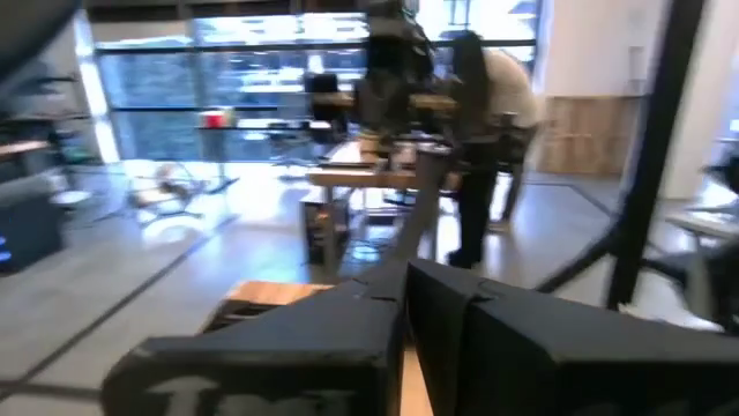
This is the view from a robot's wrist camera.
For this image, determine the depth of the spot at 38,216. 108.2 in
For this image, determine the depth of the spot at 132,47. 181.8 in
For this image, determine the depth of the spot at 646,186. 21.8 in
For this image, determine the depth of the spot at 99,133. 181.5 in
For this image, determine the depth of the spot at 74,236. 127.2 in
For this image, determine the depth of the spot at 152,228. 134.5 in
